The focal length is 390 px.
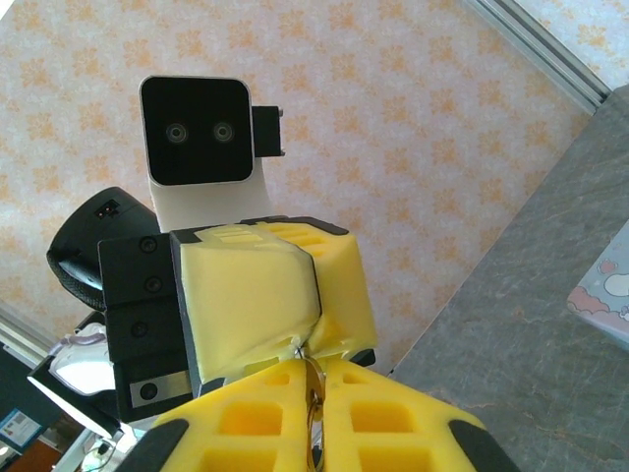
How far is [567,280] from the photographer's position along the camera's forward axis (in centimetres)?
47.0

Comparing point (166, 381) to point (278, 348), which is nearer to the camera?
point (278, 348)

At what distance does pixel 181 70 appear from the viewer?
2.285ft

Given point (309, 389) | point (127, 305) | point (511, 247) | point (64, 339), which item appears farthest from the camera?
point (511, 247)

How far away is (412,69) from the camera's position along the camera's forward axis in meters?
0.718

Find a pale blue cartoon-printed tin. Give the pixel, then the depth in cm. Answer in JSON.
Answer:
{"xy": [604, 295], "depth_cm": 31.7}

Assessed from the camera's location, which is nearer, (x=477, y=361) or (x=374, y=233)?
(x=477, y=361)

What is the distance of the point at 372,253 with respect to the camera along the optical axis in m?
0.747

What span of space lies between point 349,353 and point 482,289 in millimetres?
584

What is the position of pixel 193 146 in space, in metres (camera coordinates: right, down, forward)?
(-0.050, -0.035, 0.153)

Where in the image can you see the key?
(314, 390)

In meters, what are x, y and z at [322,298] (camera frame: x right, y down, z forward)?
(0.001, 0.014, 0.083)

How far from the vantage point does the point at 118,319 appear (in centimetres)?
13.7

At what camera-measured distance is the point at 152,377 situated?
14.2 cm

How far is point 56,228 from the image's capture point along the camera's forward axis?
720 mm

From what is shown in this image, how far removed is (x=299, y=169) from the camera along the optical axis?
72.3cm

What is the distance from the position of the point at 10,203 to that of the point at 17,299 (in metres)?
0.182

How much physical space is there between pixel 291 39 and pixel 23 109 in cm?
50.3

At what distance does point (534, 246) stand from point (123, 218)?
56.4 cm
